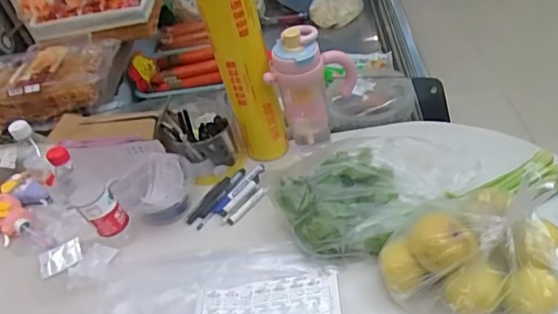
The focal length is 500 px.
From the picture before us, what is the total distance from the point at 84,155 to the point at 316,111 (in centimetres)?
47.6

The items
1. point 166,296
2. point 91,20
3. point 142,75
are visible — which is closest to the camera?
point 166,296

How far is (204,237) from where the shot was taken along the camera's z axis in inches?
38.33

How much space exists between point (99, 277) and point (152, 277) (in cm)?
10.1

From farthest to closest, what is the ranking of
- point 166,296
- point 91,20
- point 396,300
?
point 91,20 → point 166,296 → point 396,300

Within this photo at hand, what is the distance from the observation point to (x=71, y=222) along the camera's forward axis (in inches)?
41.36

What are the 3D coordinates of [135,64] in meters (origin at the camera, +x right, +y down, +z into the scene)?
(-0.436, -0.281, 1.672)

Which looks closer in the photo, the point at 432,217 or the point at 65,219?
the point at 432,217

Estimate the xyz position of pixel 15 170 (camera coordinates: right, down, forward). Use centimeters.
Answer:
(-55.9, 3.5, 116.4)

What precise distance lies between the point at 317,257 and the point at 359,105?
51.5 cm

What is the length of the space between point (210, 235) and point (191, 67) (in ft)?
2.539

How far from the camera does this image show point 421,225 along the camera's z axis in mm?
785

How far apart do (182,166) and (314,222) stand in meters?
0.329

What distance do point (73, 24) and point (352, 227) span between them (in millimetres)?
1061

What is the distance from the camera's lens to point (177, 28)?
191.0 centimetres

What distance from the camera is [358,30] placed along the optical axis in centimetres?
217.2

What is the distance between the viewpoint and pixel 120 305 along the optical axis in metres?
0.871

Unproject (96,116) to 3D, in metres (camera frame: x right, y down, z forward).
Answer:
(-0.371, -0.079, 1.112)

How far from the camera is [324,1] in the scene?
197.2 centimetres

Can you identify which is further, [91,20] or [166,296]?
[91,20]

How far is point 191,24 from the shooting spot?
1874 millimetres

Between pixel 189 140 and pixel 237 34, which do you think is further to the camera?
pixel 189 140

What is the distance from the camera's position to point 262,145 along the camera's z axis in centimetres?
113.6
